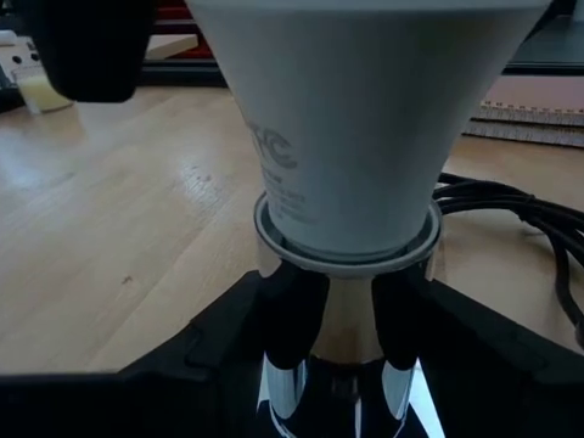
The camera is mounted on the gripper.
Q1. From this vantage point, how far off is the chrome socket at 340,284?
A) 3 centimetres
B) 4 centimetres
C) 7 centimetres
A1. C)

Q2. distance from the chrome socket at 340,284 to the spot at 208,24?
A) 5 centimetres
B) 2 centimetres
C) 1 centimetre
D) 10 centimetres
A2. A)

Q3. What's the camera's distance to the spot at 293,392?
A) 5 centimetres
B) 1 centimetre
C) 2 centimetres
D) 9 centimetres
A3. D)

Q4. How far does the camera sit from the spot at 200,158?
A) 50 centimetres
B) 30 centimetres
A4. B)

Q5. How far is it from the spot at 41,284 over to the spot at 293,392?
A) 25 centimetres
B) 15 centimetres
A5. B)

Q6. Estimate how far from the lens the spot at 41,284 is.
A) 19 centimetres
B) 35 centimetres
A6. A)

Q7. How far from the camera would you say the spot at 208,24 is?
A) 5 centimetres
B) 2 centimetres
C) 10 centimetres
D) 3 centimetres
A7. A)

